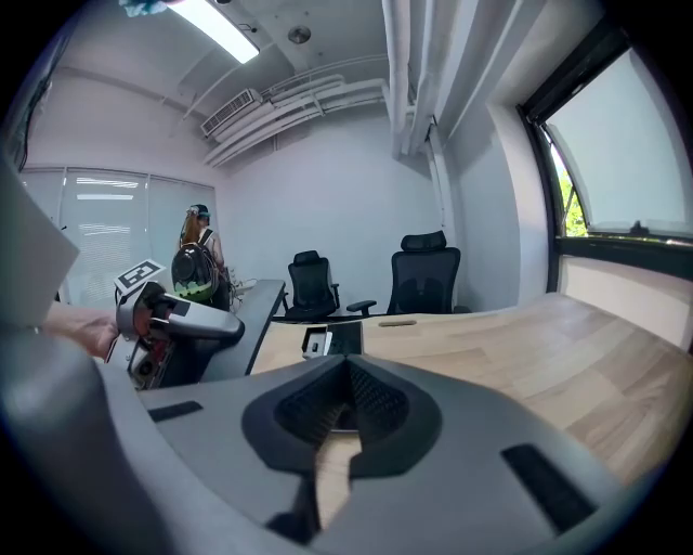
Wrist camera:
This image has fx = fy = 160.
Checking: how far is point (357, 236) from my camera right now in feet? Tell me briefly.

Somewhere near 6.0 feet.

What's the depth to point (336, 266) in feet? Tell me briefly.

Around 6.4 feet.

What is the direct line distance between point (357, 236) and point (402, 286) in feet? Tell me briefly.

3.0 feet or so.

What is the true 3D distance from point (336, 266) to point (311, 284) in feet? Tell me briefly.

1.2 feet

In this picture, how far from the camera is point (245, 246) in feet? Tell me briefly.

I'd say 7.2 feet.

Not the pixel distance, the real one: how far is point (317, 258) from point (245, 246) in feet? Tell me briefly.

Roughly 4.0 feet.

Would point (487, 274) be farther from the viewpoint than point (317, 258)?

nope

